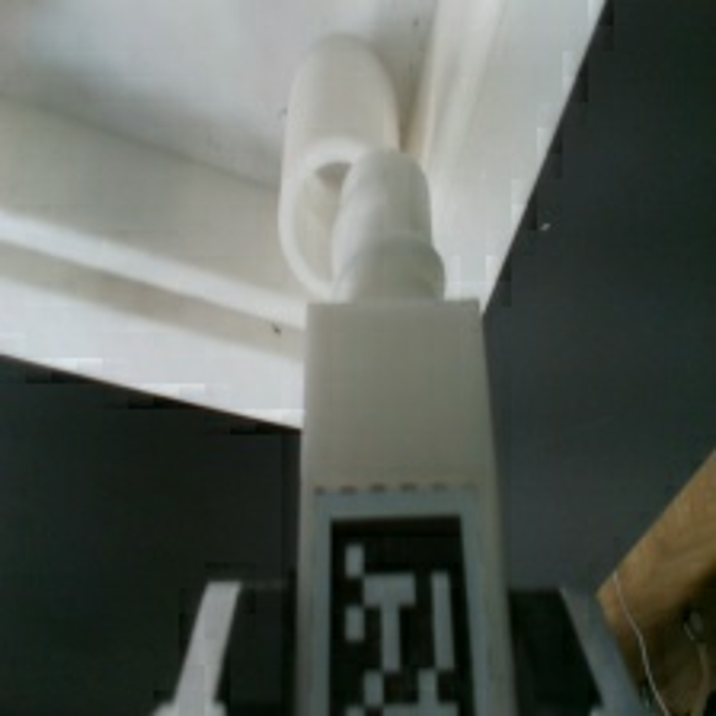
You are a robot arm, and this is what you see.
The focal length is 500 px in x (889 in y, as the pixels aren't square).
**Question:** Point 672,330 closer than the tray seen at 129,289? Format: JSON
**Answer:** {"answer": false}

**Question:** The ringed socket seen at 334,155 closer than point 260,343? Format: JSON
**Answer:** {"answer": true}

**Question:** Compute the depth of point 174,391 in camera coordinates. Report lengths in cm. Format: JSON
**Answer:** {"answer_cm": 14.7}

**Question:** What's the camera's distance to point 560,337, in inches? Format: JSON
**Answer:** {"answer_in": 7.6}

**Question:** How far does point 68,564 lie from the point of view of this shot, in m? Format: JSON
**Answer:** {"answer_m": 0.245}

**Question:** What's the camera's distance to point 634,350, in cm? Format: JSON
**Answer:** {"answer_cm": 19.8}

